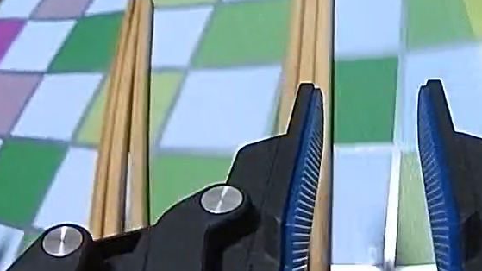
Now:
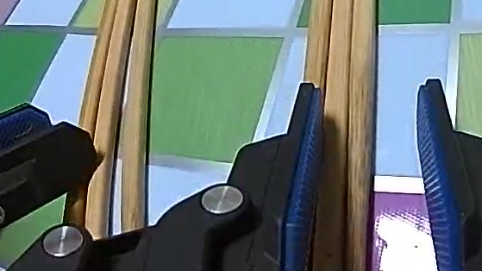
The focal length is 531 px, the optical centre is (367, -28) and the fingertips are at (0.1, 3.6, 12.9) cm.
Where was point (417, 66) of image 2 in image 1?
[366, 182]
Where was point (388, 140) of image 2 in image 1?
[343, 240]
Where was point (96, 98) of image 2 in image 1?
[102, 208]
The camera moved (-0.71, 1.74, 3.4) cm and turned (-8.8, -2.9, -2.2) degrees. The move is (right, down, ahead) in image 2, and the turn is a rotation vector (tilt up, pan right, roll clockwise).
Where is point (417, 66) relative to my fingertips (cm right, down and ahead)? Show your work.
Match in image 1: (366, 182)
Lens distortion: large, but it mostly cancels out here
Corrected for the turn = (366, 182) rotated by (8.8, 2.9, 2.2) degrees = (386, 93)
Parallax in x = 386 - 417 = -31 px
Pixels from centre = 386 - 367 = 19 px
Depth = (focal length · move right - pixels from centre · move ahead) / parallax = (531 · (-0.71) - 19 · 3.4) / (-31) = (-377.01 - 64.6) / (-31) = -441.61 / (-31) = 14.2 cm
Right of the camera = (x - centre x) · depth / focal length = (417 - 367) · 14.2 / 531 = 1.3 cm
Down from the camera = (y - centre y) · depth / focal length = (66 - (-28)) · 14.2 / 531 = 2.5 cm
Offset = (right, down, depth) - fingertips = (1.3, 2.5, 14.2) - (0.1, 3.6, 12.9) = (1.2, -1.1, 1.3) cm
Between the fingers? no
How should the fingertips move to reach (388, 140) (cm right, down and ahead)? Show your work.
Match in image 1: (343, 240)
Lens distortion: too large to triangulate
Depth by eye ≈ 12.8 cm
Right of the camera ≈ 0.5 cm
Down from the camera ≈ 4.2 cm
Offset = (right, down, depth) - fingertips = (0.5, 4.2, 12.8) - (0.1, 3.6, 12.9) = (0.4, 0.6, -0.1) cm
Between the fingers? yes
